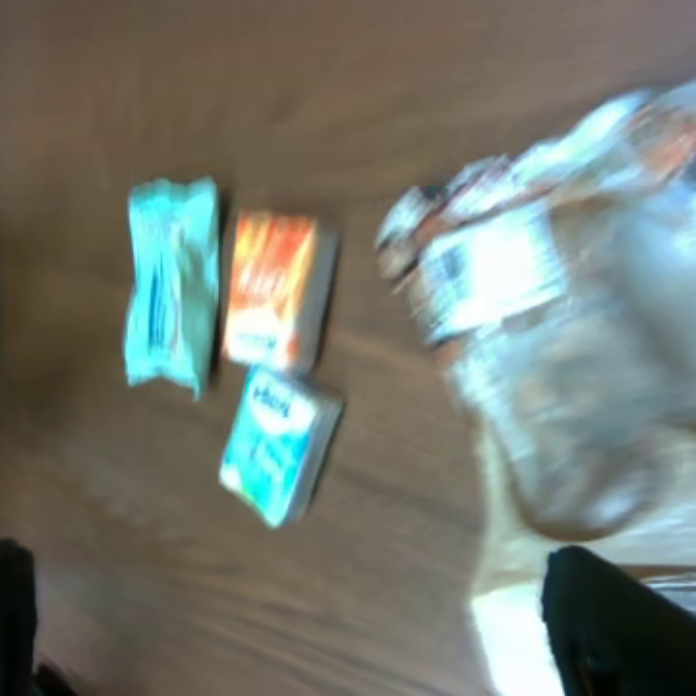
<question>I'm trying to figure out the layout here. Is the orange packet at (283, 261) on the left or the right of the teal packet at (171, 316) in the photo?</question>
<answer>Right.</answer>
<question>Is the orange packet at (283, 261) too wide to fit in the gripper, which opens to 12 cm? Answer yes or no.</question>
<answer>No.</answer>
